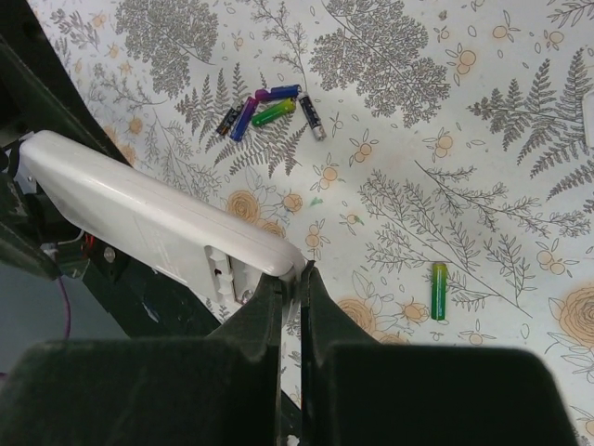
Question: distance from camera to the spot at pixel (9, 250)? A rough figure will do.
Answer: 13 centimetres

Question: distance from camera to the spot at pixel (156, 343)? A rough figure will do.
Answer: 3 centimetres

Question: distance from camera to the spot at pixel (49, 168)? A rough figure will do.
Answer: 15 centimetres

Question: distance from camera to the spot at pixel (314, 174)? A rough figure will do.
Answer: 32 centimetres

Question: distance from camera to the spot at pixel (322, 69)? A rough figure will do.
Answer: 31 centimetres

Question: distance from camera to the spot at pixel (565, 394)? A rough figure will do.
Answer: 25 centimetres

